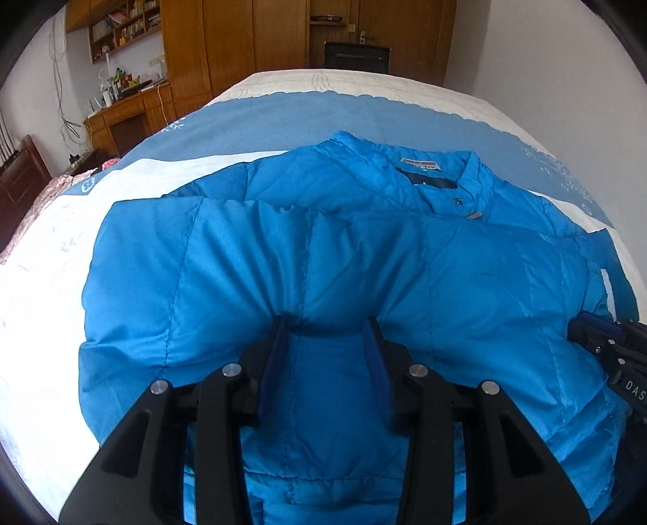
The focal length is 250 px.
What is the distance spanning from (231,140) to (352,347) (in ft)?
0.94

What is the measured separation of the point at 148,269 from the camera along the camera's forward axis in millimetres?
114

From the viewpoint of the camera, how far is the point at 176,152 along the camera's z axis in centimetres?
25.6

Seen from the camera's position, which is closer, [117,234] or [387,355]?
[387,355]

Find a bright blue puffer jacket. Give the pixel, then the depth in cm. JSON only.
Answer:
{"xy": [404, 263], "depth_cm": 12.9}

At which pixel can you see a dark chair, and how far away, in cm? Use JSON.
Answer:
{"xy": [358, 56], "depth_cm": 117.9}

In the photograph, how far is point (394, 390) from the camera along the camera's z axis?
0.07 metres

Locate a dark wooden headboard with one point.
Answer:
(24, 170)

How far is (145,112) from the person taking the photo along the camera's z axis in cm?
143.6

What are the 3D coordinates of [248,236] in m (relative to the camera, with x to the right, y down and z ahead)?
(-0.040, -0.016, 0.126)

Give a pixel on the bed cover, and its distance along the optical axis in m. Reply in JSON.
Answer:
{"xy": [282, 120], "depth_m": 0.314}

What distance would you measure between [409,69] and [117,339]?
284.7 cm

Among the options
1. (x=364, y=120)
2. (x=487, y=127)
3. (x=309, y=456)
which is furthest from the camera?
(x=487, y=127)

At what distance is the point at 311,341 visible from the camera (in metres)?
0.11

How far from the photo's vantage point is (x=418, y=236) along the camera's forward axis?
0.445 feet

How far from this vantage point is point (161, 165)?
0.24 metres

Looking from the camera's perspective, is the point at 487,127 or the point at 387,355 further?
the point at 487,127

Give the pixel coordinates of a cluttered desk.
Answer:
(125, 108)

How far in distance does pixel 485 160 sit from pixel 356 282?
0.33 m

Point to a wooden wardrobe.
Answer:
(251,36)

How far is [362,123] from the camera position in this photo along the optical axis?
0.32 metres

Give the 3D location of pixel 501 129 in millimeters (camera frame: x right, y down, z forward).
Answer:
(466, -364, 454)

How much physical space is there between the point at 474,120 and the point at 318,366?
64.0 centimetres
